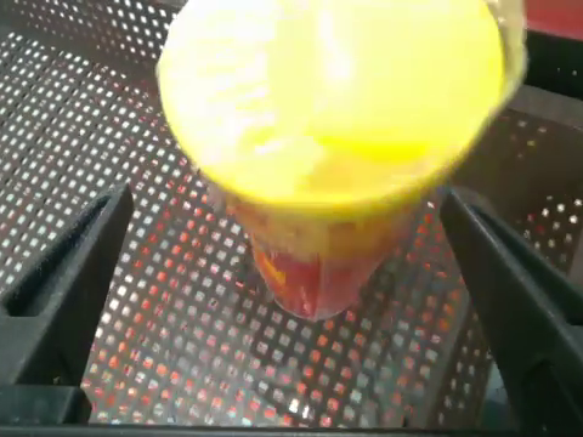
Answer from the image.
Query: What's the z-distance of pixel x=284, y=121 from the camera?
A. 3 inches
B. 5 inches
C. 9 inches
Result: A
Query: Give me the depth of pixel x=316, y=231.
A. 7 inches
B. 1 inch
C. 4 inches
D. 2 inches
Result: C
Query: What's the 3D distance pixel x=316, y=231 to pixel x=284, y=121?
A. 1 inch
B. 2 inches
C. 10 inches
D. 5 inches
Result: A
